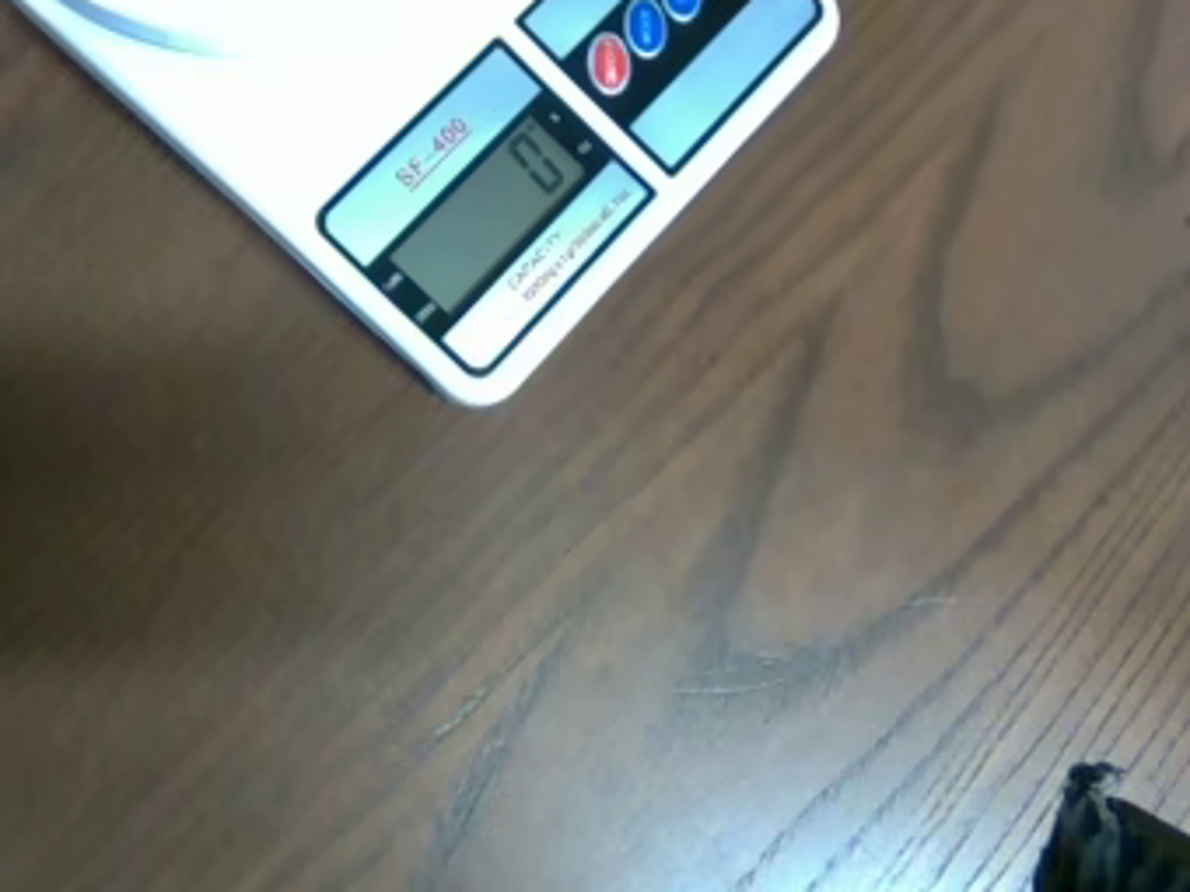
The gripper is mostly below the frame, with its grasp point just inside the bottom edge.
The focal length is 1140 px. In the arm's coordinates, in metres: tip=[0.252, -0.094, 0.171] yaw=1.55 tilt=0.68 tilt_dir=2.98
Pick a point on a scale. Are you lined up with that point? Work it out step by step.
Scale: at (470, 71)
Spot straight below the gripper: (423, 759)
Gap right in the picture ≈ 0.007 m
Gap up in the picture ≈ 0.163 m
Picture right, in the arm's axes = (cos(yaw), sin(yaw)) = (cos(1.55), sin(1.55)) = (0.021, 1.000)
Picture up, in the arm's axes = (-sin(yaw), cos(yaw)) = (-1.000, 0.021)
Move = gap right × picture right + gap up × picture up = 0.007 × (0.021, 1.000) + 0.163 × (-1.000, 0.021) = (-0.163, 0.010) m
Goal = tip + move = (0.252, -0.094) + (-0.163, 0.010) = (0.089, -0.084) m
Distance to move = √((-0.163)² + 0.010²) = 0.163 m
Lined up (within 0.02 m)? 0.163 ≥ 0.02, so no
